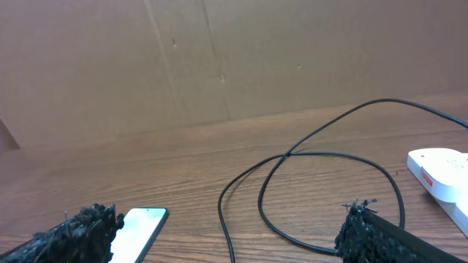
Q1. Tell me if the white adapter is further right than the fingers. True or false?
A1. true

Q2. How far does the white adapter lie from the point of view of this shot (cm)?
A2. 26.9 cm

